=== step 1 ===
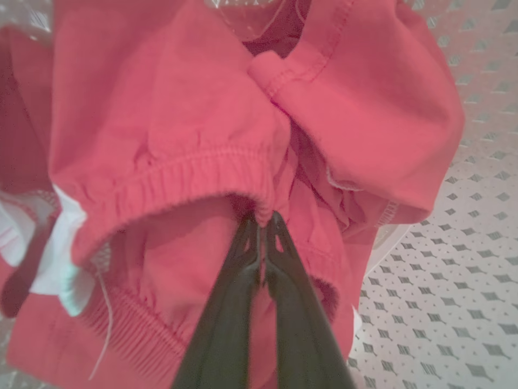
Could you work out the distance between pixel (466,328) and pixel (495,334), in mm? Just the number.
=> 13
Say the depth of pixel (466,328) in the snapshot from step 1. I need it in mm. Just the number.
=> 130
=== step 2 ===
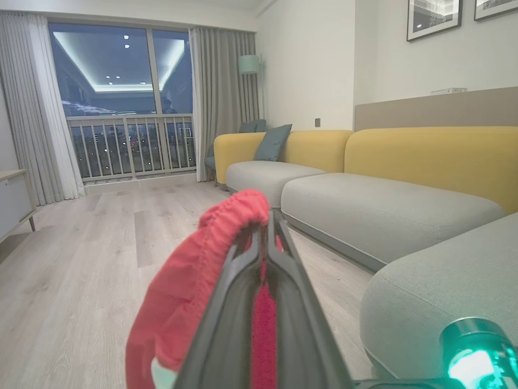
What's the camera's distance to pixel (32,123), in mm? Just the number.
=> 2899
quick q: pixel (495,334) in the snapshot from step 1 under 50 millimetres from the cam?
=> no
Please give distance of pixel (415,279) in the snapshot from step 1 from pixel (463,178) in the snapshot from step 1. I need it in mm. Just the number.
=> 74
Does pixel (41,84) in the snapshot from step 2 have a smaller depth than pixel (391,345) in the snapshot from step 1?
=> no
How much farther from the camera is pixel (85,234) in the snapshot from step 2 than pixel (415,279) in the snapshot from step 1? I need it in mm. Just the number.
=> 1931
